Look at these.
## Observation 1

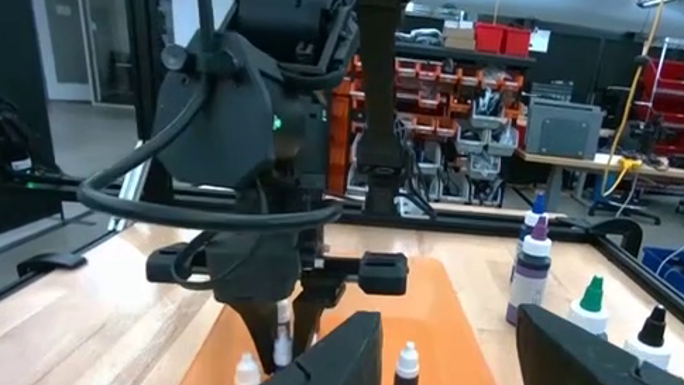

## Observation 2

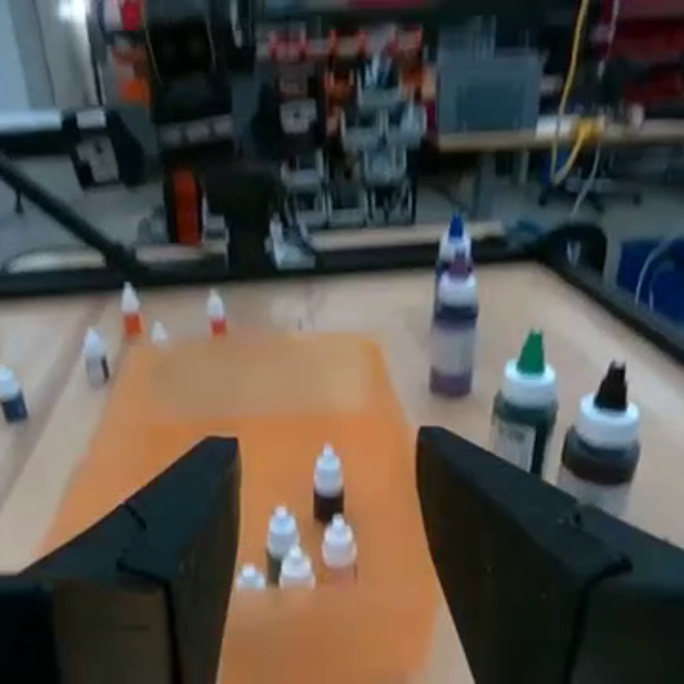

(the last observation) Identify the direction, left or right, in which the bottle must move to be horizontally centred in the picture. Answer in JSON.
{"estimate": "left"}
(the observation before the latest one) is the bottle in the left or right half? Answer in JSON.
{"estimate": "right"}
